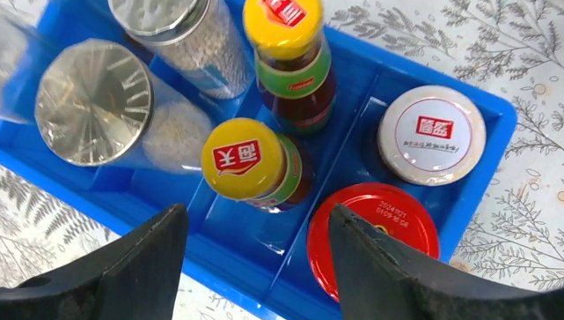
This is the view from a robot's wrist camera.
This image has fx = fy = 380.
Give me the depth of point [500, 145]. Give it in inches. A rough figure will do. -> 10in
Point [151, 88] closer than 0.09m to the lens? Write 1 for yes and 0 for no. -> 0
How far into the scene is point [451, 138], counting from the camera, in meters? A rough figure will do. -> 0.23m
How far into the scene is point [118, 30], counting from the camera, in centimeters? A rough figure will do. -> 33cm
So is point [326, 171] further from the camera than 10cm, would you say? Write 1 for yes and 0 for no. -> 1
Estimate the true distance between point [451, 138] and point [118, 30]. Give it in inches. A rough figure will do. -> 11in
